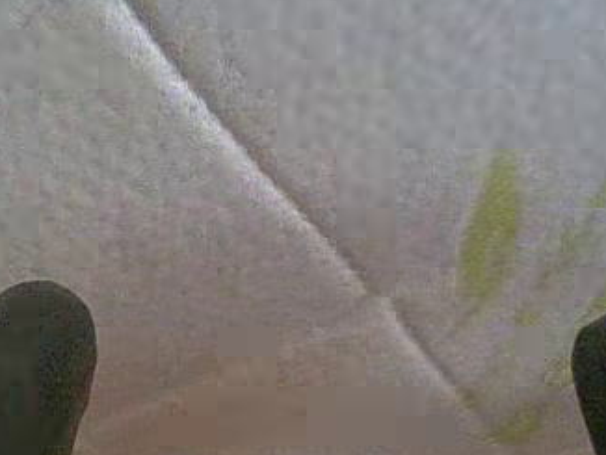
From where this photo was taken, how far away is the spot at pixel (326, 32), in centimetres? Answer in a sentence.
Measured from the camera, the spot at pixel (326, 32) is 13.8 cm away.
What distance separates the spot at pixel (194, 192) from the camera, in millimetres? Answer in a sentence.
From the viewpoint of this photo, the spot at pixel (194, 192) is 159 mm away.
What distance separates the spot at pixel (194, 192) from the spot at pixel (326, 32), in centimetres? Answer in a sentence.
Measured point to point, the spot at pixel (194, 192) and the spot at pixel (326, 32) are 4.4 cm apart.
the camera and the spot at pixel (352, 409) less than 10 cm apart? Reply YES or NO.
NO
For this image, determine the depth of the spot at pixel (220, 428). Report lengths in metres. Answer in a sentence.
Measured from the camera, the spot at pixel (220, 428) is 0.218 m away.
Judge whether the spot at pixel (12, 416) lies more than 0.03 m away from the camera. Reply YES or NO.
YES
